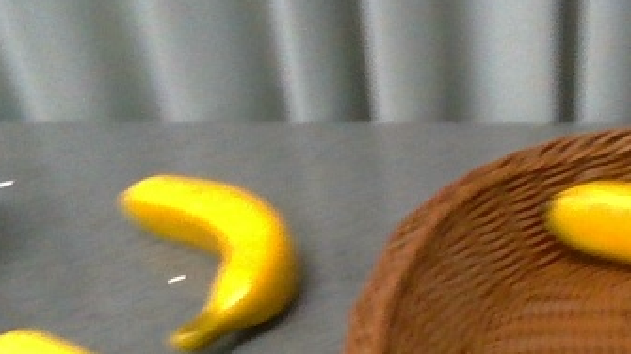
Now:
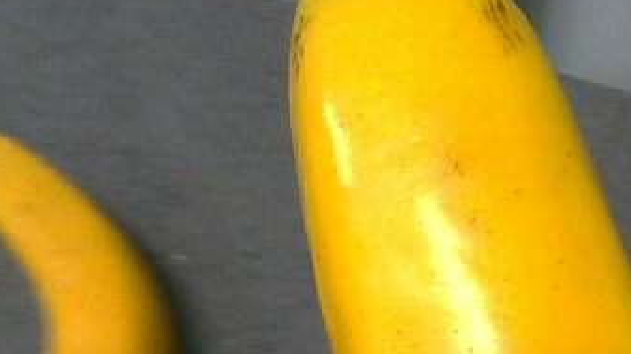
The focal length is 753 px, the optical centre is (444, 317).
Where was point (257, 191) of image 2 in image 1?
[317, 196]
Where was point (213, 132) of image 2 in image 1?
[279, 179]
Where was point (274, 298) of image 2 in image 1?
[345, 232]
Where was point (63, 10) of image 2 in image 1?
[157, 149]
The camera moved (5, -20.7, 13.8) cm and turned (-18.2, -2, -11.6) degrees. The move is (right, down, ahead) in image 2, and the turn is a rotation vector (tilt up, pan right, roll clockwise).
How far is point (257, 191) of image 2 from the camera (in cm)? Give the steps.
Match in image 1: (317, 196)
Lens distortion: small
Corrected for the turn = (317, 196) rotated by (18.2, 2, 11.6) degrees = (387, -93)
Shift in y = -93 - 191 = -284 px
Pixels from centre = -93 - 317 = -410 px
Depth = (focal length · move down - pixels from centre · move ahead) / shift = (753 · (-20.7) - (-410) · 13.8) / (-284) = (-15587.1 - (-5658)) / (-284) = -9929.1 / (-284) = 35.0 cm
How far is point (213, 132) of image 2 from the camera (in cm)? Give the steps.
Match in image 1: (279, 179)
Lens distortion: small
Corrected for the turn = (279, 179) rotated by (18.2, 2, 11.6) degrees = (348, -123)
Shift in y = -123 - 132 = -255 px
Pixels from centre = -123 - 317 = -440 px
Depth = (focal length · move down - pixels from centre · move ahead) / shift = (753 · (-20.7) - (-440) · 13.8) / (-255) = (-15587.1 - (-6072)) / (-255) = -9515.1 / (-255) = 37.3 cm
